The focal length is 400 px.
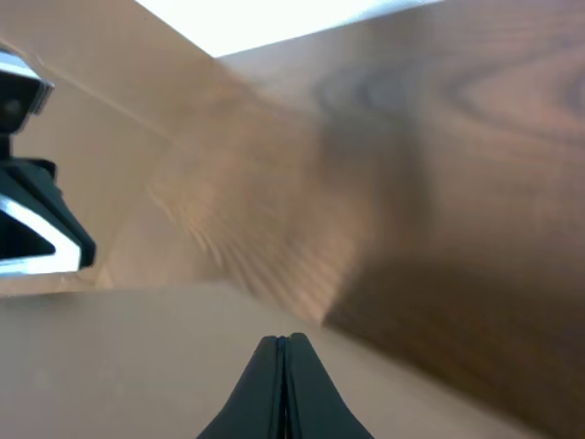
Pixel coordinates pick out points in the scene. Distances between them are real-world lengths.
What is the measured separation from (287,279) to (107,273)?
63.1cm

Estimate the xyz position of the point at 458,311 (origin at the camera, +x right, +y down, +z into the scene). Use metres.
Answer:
(0.105, 0.058, 0.251)

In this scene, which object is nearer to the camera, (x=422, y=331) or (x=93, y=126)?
(x=422, y=331)

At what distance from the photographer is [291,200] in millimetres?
438

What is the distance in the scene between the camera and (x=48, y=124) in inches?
31.93

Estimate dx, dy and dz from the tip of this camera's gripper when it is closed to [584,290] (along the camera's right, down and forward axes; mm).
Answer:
(153, 3, 111)

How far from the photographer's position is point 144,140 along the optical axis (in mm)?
905

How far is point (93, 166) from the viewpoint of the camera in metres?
0.870

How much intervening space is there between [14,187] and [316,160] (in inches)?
11.15

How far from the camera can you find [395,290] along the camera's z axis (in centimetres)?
29.3

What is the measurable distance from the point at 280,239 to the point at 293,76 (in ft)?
0.843

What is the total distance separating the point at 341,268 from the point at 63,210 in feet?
0.704

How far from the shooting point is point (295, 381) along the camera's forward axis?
7.0 centimetres

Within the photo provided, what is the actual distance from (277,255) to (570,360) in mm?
270

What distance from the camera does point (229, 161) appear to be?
604 mm

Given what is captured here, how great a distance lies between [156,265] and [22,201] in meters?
0.462

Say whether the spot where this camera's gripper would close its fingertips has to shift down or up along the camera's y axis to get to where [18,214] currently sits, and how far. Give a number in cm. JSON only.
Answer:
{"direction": "up", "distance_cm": 3.7}

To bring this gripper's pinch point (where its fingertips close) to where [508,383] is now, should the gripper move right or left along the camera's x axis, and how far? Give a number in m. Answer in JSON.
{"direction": "right", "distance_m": 0.119}

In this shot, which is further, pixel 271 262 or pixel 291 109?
pixel 291 109

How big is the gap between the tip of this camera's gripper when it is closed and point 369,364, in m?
0.201

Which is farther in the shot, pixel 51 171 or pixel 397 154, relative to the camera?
pixel 397 154

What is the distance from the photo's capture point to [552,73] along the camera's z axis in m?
0.265

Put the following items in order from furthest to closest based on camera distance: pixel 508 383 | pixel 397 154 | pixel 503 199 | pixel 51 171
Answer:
1. pixel 397 154
2. pixel 51 171
3. pixel 503 199
4. pixel 508 383

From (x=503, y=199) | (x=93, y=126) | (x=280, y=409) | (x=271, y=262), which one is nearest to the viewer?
(x=280, y=409)

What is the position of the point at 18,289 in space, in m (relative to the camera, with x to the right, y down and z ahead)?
(-0.591, 0.151, 0.837)

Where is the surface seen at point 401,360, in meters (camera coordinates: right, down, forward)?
(0.073, 0.095, 0.267)

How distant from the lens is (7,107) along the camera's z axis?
225mm
